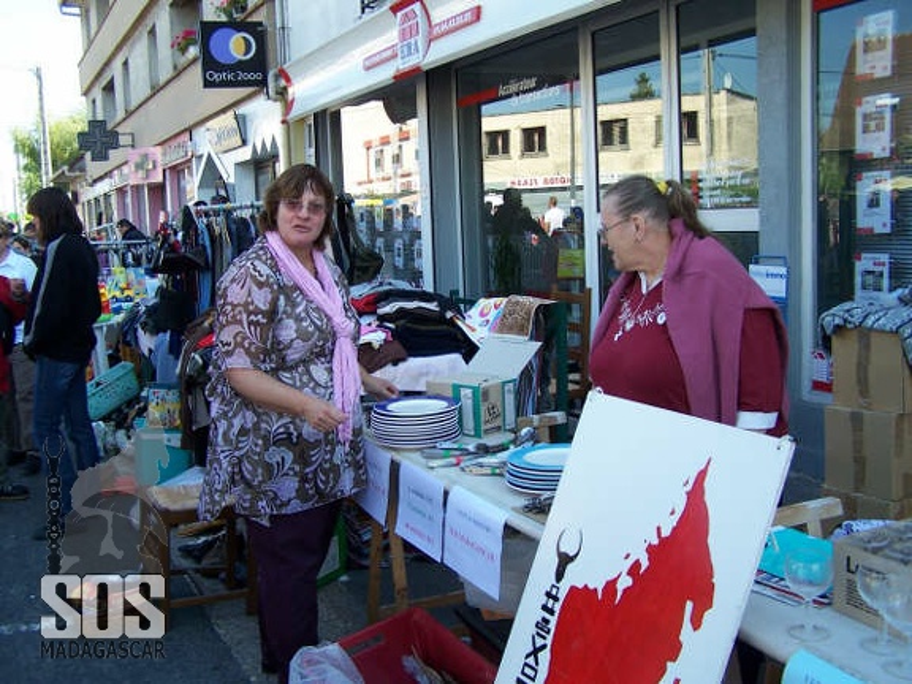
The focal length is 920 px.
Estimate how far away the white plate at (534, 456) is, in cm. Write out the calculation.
Edges: (508, 456), (568, 456)
Real size ≈ 17.6 cm
Apparent size = 568 - 508 = 60 px
Depth = focal length * real size / apparent size = 920 * 17.6 / 60 = 269.9 cm
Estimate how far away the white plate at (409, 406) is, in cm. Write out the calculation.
Edges: (374, 409), (454, 404)
Real size ≈ 29.4 cm
Apparent size = sqrt((454 - 374)^2 + (409 - 404)^2) = 80 px
Depth = focal length * real size / apparent size = 920 * 29.4 / 80 = 338.1 cm
